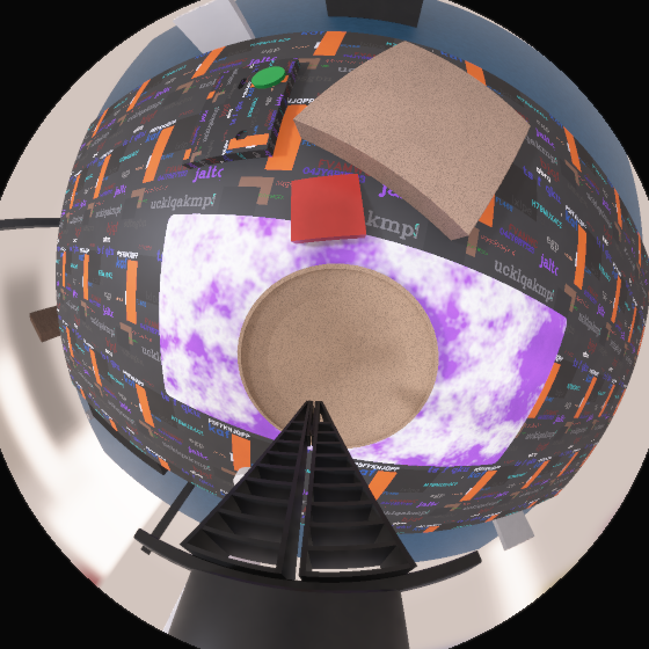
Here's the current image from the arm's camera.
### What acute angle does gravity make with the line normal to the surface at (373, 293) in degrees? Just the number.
21

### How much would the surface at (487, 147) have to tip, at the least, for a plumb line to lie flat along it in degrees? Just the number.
90

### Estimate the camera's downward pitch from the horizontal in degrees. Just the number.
75

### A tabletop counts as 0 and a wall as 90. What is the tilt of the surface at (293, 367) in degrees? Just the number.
0

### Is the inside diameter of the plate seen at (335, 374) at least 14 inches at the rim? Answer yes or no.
no

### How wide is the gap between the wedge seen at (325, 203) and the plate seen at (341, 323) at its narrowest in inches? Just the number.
1

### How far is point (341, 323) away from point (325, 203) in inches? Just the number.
4

